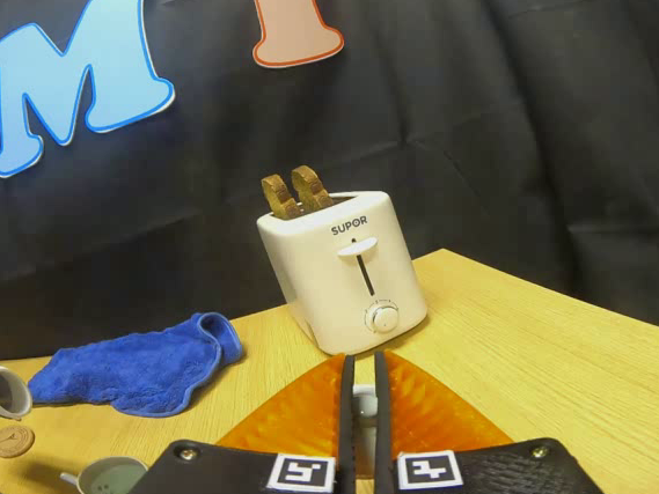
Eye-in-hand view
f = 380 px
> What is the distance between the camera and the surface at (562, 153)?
0.402 m
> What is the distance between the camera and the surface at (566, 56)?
0.337 m
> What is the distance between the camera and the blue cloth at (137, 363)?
0.394 m
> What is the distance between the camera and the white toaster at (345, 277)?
0.324 m
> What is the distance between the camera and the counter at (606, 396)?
0.165 m
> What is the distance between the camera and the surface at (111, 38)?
0.428 m
